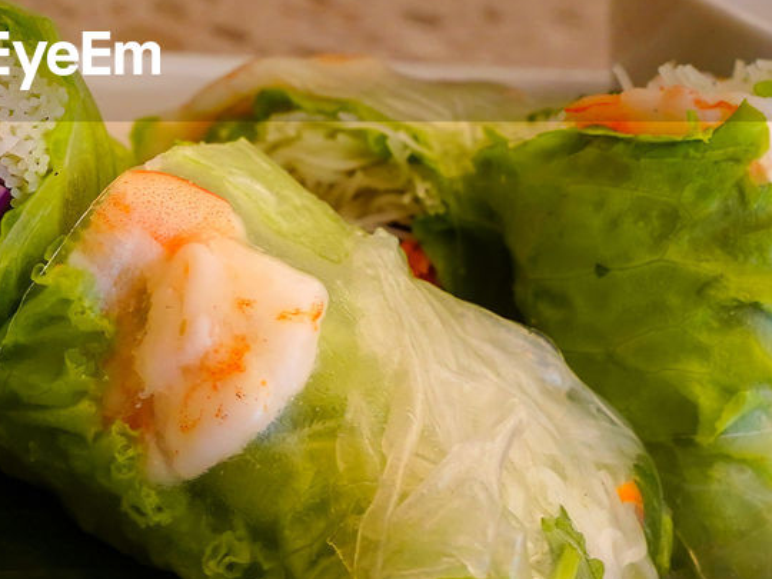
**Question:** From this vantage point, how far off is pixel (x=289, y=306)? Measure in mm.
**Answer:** The camera is 356 mm from pixel (x=289, y=306).

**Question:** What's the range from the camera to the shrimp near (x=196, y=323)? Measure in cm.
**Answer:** I'd estimate 35.3 cm.

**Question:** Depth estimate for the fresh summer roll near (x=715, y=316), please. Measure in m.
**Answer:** 0.382 m from the camera.

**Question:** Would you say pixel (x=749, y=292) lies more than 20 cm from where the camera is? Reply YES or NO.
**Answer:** YES

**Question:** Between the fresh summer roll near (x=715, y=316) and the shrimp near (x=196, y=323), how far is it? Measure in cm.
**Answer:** Roughly 8.5 cm in a straight line.

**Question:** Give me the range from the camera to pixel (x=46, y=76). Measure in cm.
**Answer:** Somewhere near 38.1 cm.

